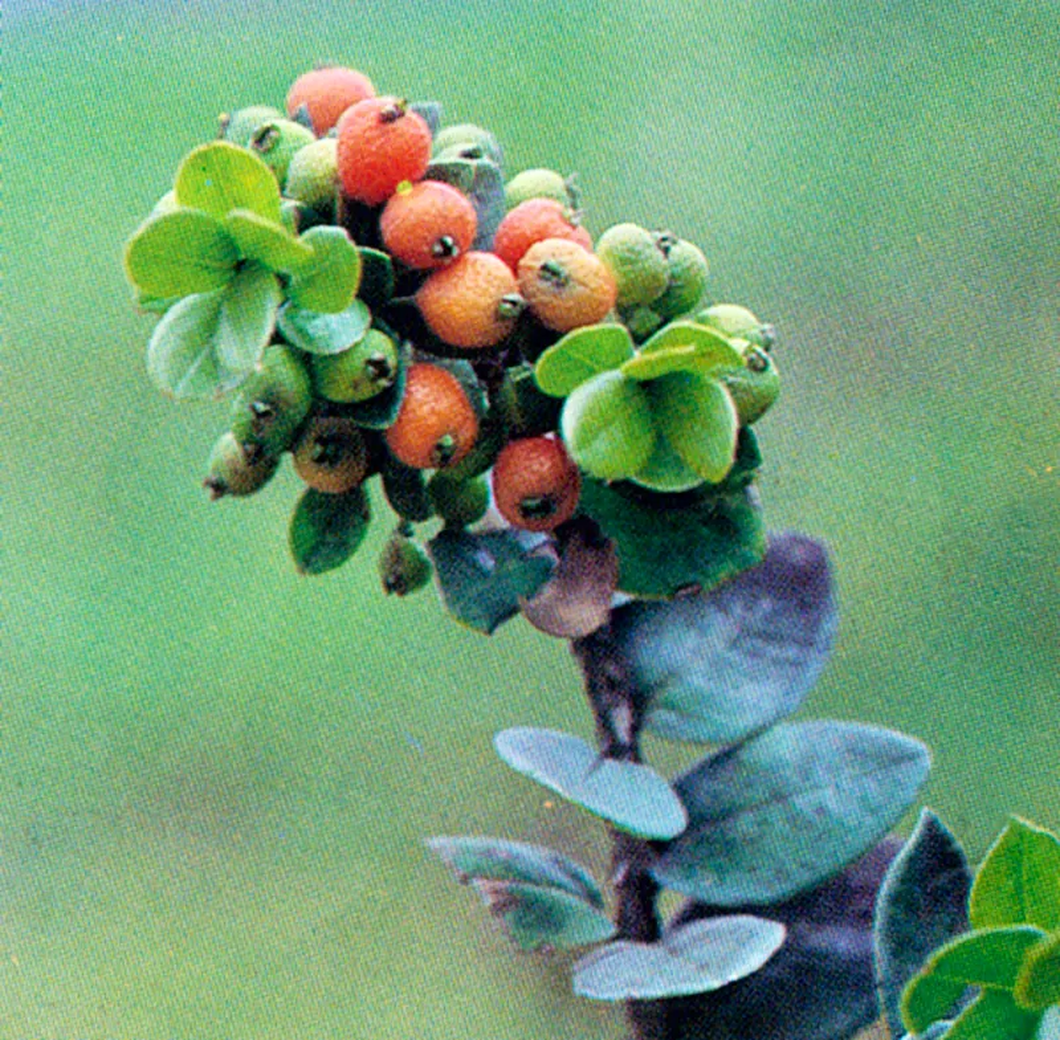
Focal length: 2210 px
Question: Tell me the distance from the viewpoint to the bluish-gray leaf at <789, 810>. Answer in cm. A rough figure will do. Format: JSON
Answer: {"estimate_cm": 22}

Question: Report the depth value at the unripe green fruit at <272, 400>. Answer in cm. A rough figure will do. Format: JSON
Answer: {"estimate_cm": 20}

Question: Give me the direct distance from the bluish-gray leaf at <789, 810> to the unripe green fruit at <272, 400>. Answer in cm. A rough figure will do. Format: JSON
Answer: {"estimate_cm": 7}

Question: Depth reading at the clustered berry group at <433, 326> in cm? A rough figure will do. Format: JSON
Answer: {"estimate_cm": 20}

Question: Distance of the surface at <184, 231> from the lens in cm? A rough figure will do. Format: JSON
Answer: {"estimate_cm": 19}

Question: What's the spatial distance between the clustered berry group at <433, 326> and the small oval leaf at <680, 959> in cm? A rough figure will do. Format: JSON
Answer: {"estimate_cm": 6}

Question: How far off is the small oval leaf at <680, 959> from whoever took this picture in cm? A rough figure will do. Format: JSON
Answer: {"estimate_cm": 20}

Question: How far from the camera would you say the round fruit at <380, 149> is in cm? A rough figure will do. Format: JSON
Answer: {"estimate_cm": 20}

